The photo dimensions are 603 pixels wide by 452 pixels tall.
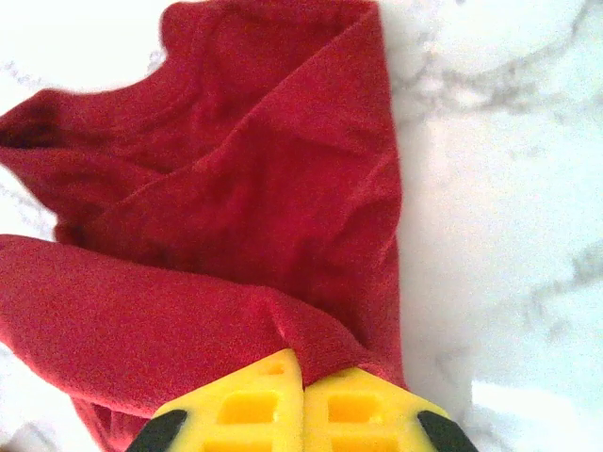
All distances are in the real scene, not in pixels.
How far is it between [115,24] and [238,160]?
0.342ft

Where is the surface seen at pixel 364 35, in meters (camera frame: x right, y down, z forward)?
(0.021, -0.065, 0.124)

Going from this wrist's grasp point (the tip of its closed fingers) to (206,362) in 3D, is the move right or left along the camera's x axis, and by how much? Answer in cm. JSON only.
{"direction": "left", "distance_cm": 3.5}

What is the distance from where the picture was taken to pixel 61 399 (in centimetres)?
36.3

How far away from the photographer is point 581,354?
12.1 cm

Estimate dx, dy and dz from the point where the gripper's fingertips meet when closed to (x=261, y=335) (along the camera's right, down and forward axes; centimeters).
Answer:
(-1.4, 0.1, 3.5)

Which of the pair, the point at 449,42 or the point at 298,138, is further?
the point at 298,138

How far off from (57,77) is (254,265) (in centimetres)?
17.5

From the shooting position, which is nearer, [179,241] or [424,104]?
[424,104]

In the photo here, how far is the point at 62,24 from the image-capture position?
8.18 inches

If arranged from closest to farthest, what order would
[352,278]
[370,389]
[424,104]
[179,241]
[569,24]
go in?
[370,389], [569,24], [424,104], [352,278], [179,241]

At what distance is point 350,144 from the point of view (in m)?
0.138

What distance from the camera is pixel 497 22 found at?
10.8cm

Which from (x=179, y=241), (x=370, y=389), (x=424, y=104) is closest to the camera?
(x=370, y=389)

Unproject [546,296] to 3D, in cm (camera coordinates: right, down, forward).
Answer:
(8.1, 2.2, 12.2)

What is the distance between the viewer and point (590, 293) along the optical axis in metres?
0.115

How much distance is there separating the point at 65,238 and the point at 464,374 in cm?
23.9

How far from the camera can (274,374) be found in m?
0.079

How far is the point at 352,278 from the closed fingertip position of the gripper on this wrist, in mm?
59

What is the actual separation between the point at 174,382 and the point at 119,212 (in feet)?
0.363

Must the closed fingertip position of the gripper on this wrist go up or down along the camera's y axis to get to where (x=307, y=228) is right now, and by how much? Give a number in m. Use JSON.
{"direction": "up", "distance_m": 0.036}

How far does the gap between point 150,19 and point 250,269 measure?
12.8 centimetres

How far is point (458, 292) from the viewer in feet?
0.448

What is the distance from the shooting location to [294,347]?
0.299 feet

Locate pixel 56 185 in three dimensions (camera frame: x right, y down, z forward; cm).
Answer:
(-15.1, -2.7, 22.5)

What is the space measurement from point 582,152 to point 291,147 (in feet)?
0.316

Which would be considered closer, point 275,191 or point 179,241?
point 275,191
